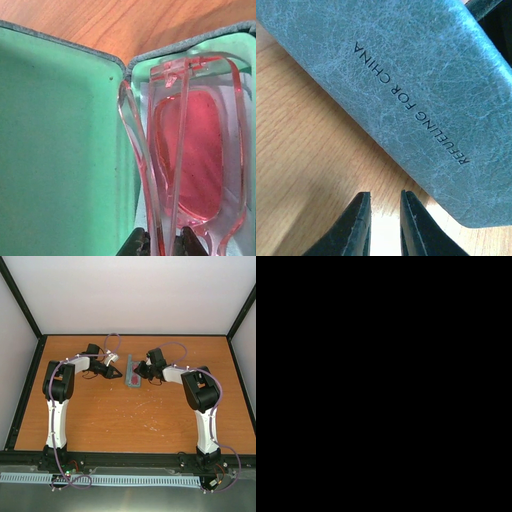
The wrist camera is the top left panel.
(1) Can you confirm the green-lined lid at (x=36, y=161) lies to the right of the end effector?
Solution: Nope
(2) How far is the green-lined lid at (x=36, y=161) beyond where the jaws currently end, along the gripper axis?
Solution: Only counting the approach direction, the green-lined lid at (x=36, y=161) is forward of the fingertip plane by 1.2 cm.
